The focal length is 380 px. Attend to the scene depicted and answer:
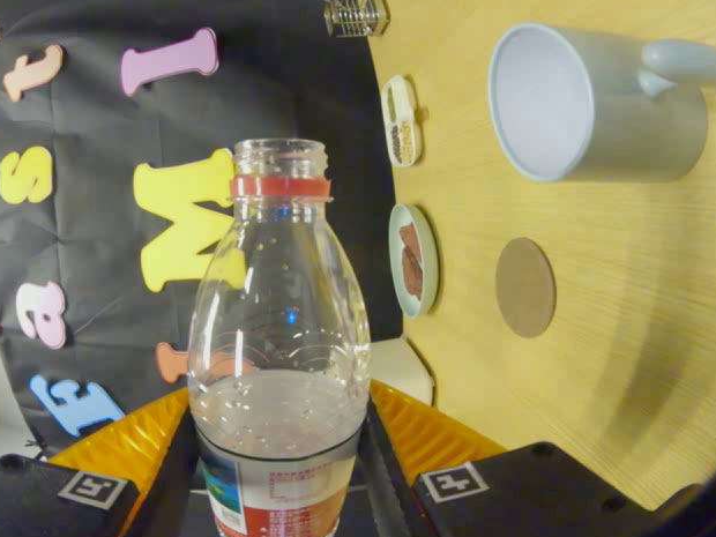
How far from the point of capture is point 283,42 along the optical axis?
0.747 metres

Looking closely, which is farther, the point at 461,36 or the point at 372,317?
the point at 372,317

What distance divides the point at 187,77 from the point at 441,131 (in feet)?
2.174

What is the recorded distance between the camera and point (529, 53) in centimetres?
13.0

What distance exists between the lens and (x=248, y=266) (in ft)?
0.325

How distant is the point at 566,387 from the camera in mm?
264

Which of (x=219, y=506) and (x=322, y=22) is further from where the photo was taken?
(x=322, y=22)

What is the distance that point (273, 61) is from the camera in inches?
29.66

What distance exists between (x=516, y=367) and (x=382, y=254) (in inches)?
19.56

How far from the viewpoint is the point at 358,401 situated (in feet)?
0.362

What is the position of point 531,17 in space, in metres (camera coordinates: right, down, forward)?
(0.159, -0.220, 0.217)

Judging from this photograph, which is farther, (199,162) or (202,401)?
(199,162)

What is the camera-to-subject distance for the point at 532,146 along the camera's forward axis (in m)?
0.154

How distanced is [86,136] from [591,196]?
3.524ft

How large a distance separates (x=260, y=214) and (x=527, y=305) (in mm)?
304

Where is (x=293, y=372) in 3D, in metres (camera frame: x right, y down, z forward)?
(-0.016, 0.033, 0.099)

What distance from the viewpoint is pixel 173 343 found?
85.1 cm

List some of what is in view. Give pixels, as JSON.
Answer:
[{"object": "wooden table", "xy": [632, 360]}]
